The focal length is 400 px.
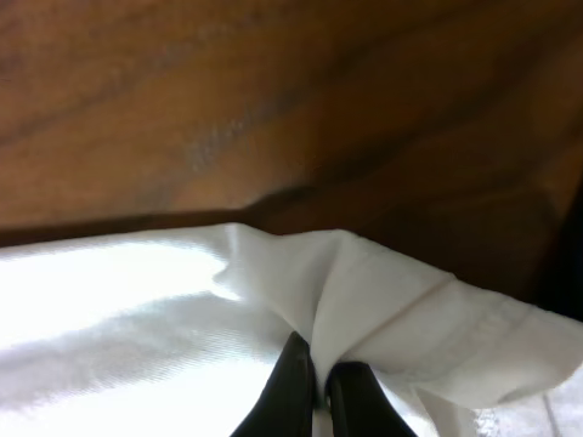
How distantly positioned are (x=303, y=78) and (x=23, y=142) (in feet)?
0.296

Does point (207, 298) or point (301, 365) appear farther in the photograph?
point (207, 298)

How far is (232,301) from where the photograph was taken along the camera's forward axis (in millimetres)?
125

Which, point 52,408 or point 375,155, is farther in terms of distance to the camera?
point 52,408

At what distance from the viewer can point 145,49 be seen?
113mm

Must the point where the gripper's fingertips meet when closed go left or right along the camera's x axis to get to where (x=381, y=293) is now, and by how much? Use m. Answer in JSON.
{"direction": "right", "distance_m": 0.020}

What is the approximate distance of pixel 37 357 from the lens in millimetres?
145

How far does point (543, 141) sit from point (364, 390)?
0.261 ft

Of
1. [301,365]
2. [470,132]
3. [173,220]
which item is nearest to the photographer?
[301,365]

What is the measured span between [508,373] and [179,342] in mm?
101

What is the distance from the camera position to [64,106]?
122 mm

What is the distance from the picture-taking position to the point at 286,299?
0.391 feet

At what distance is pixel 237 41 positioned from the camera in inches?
4.23

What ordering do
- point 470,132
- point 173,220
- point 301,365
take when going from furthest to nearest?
point 173,220, point 470,132, point 301,365

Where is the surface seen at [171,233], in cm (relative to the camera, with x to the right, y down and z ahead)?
(-3.6, 0.5, 12.4)

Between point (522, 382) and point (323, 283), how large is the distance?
6.3 cm

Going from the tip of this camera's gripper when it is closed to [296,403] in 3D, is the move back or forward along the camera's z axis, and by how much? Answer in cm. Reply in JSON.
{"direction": "back", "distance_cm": 3.4}

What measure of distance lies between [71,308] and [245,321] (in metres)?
0.062

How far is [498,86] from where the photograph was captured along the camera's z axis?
0.097 m

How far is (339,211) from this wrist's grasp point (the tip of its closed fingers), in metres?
0.041

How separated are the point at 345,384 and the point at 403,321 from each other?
0.052m

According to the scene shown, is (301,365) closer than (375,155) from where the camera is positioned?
Yes

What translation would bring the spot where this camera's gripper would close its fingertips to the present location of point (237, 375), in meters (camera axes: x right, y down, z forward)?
(-0.024, 0.016, 0.034)

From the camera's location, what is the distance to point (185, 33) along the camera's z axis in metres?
0.110

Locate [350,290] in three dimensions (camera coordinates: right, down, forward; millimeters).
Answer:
(17, 21, 114)

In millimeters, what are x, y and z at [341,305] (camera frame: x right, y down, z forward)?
(15, 25, 115)

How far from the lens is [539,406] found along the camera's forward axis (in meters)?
0.109
